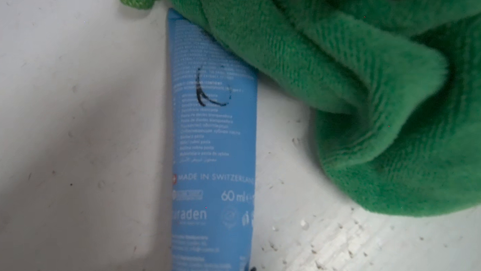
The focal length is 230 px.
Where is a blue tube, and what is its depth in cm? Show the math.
Pixel: (213, 80)
Edge pixels: (173, 186), (254, 186)
Size in pixels = 254 - 173 = 81 px
True size ≈ 3.2 cm
Distance = focal length * true size / size in pixels = 230 * 3.2 / 81 = 9.1 cm
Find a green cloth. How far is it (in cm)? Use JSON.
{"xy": [412, 73], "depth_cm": 6.0}
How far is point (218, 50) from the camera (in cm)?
9.6
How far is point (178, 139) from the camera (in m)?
0.09
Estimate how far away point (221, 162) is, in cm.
8.8
